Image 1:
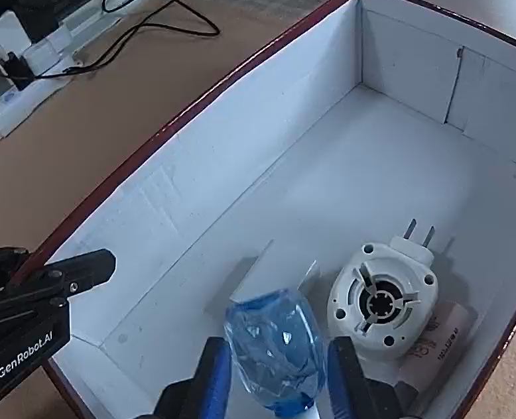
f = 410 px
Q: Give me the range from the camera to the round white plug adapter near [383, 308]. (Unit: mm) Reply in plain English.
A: The z-distance from the camera to the round white plug adapter near [383, 308] is 199 millimeters.
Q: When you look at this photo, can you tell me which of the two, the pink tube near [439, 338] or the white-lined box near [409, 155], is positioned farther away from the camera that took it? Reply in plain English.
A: Of the pink tube near [439, 338] and the white-lined box near [409, 155], the more remote from the camera is the white-lined box.
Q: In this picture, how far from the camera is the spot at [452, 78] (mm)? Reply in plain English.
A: The spot at [452, 78] lies at roughly 270 millimeters from the camera.
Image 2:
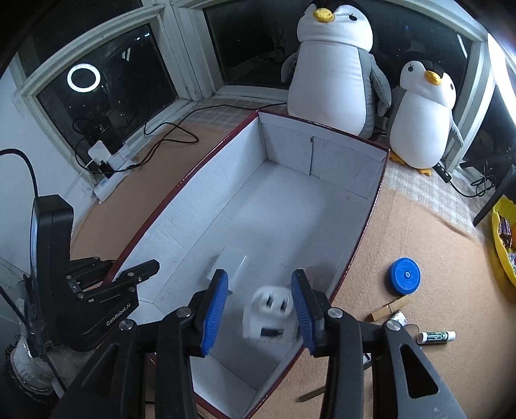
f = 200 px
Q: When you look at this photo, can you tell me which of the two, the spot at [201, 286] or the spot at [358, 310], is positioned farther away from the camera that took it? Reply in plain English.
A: Ranking the spot at [201, 286] and the spot at [358, 310] by depth, the farther comes out as the spot at [201, 286].
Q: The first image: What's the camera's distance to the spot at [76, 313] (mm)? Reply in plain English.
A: The z-distance from the camera to the spot at [76, 313] is 223 millimeters.
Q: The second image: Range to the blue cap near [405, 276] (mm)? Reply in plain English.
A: The blue cap near [405, 276] is at a depth of 200 millimeters.
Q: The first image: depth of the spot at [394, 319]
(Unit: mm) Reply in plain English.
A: Relative to the camera, the spot at [394, 319] sits at a depth of 191 millimeters.
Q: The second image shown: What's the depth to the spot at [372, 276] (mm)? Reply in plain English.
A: Relative to the camera, the spot at [372, 276] sits at a depth of 221 millimeters.
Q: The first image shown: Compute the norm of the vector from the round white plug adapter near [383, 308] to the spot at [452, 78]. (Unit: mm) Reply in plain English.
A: The actual distance between the round white plug adapter near [383, 308] and the spot at [452, 78] is close to 184 millimeters.
